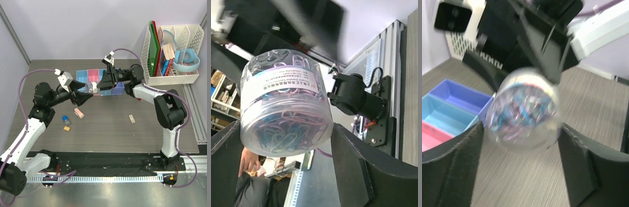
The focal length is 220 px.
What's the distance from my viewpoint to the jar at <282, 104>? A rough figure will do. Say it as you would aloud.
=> Five inches.
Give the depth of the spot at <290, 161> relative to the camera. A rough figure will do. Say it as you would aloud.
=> Thirty-nine inches.
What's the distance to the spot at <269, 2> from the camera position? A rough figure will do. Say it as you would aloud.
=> Eight inches.
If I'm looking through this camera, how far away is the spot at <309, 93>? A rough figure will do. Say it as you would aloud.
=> Five inches.
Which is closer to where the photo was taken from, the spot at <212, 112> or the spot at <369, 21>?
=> The spot at <369, 21>.
